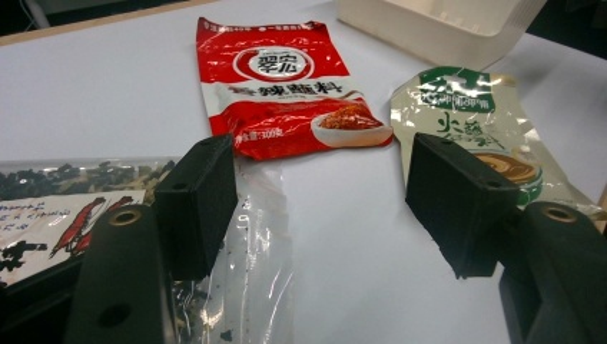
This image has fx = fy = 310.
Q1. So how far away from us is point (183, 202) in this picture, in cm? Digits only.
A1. 7.4

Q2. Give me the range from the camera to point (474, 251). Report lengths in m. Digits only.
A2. 0.080

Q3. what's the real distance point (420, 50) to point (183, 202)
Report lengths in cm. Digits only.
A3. 37.4

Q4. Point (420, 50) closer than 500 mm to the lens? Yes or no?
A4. Yes.

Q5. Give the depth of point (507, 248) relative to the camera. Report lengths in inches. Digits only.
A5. 2.9

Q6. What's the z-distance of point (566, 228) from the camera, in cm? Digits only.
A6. 6.5

